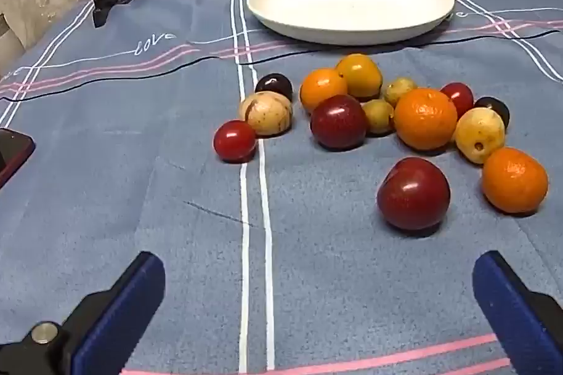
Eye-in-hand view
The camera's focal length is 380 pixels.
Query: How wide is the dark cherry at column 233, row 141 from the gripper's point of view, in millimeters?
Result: approx. 31 mm
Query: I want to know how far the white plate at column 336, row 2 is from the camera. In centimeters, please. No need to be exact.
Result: approx. 48 cm
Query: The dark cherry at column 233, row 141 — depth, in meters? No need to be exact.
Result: approx. 0.26 m
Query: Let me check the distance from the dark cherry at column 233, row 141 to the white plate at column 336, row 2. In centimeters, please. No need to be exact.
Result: approx. 30 cm
